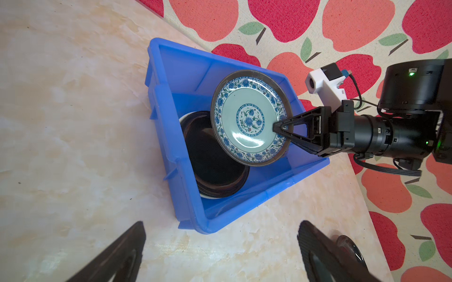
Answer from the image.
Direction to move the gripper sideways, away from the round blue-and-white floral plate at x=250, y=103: left.
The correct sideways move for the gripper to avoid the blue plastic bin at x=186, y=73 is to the right.
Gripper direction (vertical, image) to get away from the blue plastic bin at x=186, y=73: down.
